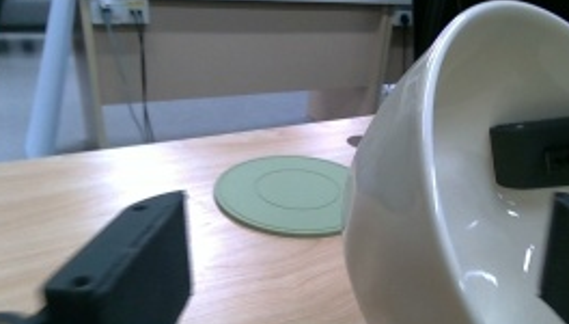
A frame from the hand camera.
distance from camera to the spot at (149, 44) (m)? A rough figure will do. 1.6 m
How far is the spot at (5, 130) from me, looking through this camera (m)? A rough figure will do. 2.2 m
How far does the spot at (149, 44) sit from the spot at (339, 68) (m)? A rough figure will do. 0.8 m
Give me the depth of the spot at (317, 132). In m, please. A rough figure will do. 0.6 m
Tell me: the spot at (192, 16) or the spot at (158, 156), which is nearer the camera? the spot at (158, 156)
At what distance from the camera does the spot at (410, 24) appear (m)? A rough figure will do. 2.0 m
distance the spot at (317, 132) and the spot at (158, 156)
In m, please. A rough figure will do. 0.2 m
What depth would a depth sensor at the camera report for the spot at (339, 68) (m)? A rough figure will do. 2.0 m
